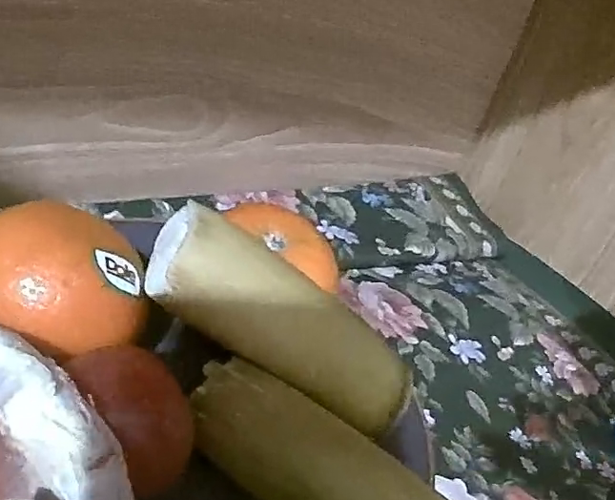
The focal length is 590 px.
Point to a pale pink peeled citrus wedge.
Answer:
(39,479)

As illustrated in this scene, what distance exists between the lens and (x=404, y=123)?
1.432ft

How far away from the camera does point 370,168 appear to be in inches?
17.34

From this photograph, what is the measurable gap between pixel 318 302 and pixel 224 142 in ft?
0.575

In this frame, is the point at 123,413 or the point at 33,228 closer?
the point at 123,413

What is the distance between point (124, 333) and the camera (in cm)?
17.4

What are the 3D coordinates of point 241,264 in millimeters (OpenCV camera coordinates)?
(-21, 5, 186)

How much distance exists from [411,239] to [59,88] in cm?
24.2

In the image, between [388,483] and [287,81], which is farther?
[287,81]

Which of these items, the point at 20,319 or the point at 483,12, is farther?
the point at 483,12

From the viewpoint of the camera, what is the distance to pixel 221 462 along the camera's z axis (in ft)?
0.567

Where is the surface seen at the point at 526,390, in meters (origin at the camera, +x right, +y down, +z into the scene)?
(0.135, 0.075, 0.328)

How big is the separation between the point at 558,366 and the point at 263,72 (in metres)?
0.262

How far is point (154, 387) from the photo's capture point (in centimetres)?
15.5

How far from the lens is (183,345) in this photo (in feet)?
0.638

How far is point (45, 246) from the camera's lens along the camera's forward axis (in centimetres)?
16.5

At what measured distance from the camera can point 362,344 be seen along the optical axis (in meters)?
0.210

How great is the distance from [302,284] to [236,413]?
5.1 cm
